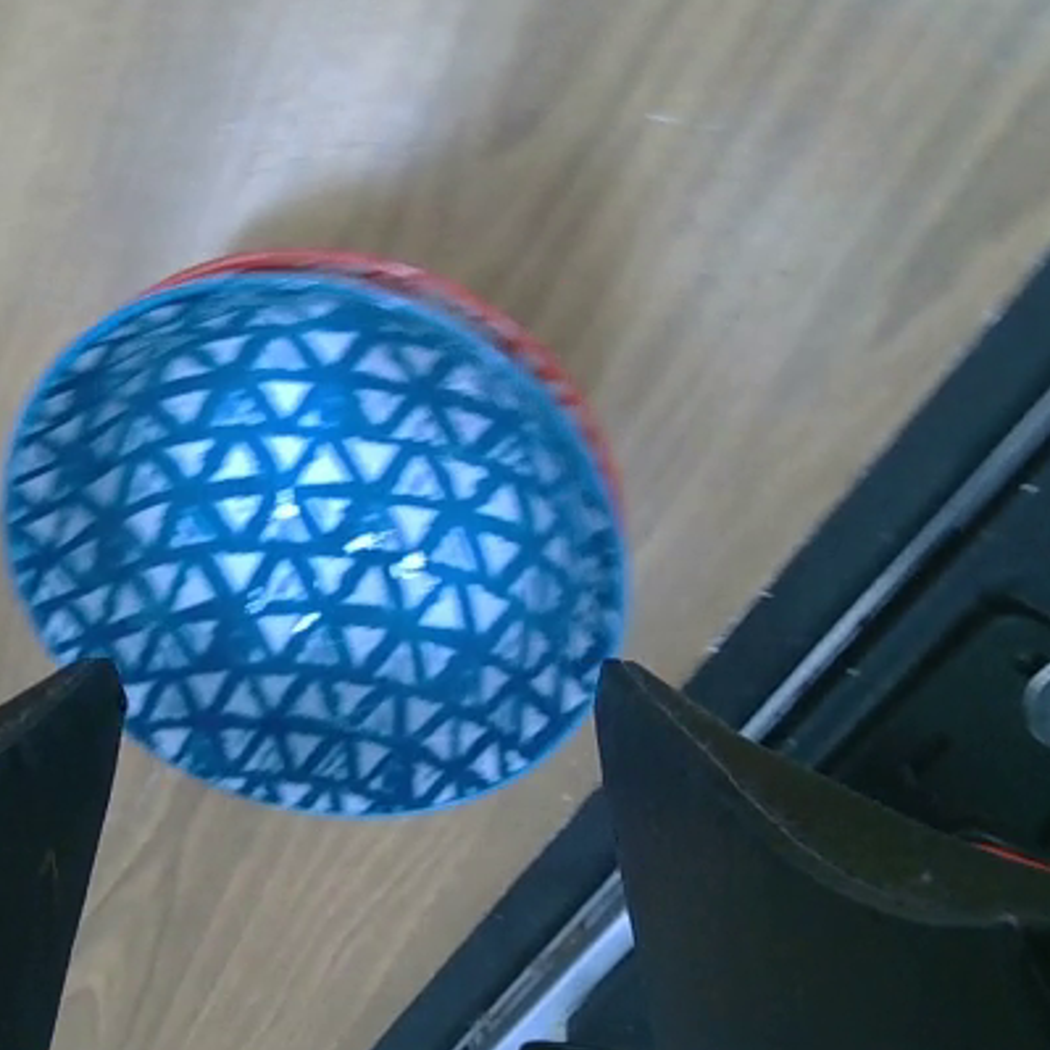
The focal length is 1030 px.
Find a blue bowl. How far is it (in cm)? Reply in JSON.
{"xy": [314, 577], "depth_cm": 24.2}
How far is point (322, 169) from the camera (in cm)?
22.6
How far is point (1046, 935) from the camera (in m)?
0.047
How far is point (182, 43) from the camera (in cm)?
21.8
